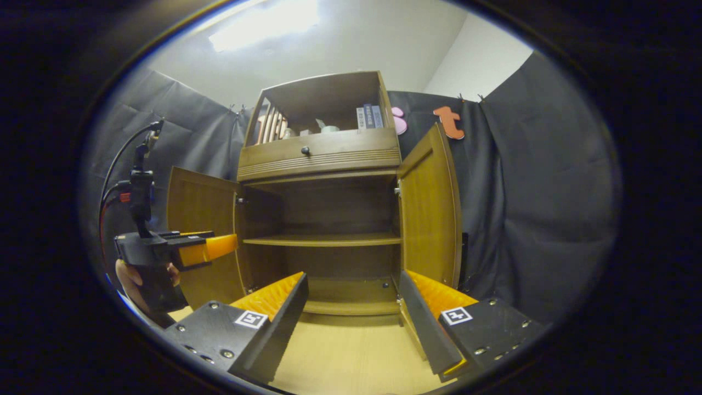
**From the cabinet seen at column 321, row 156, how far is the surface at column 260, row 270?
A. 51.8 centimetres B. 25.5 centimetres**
A

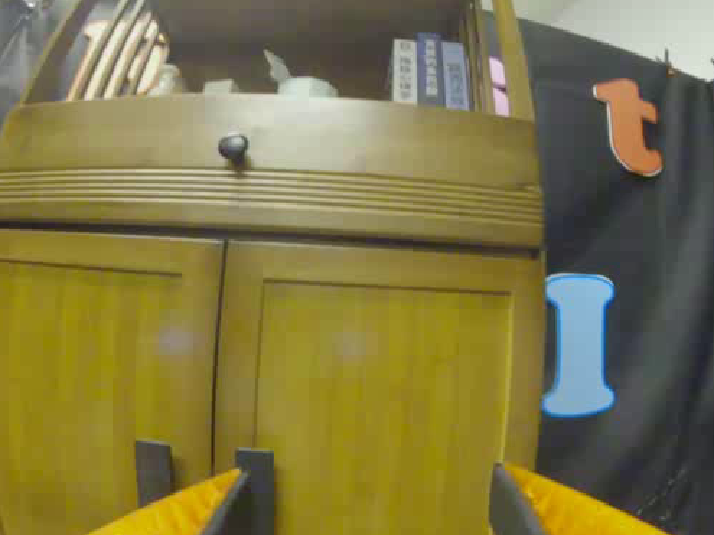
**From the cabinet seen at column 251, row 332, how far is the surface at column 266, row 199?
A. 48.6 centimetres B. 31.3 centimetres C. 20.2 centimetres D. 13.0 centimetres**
D

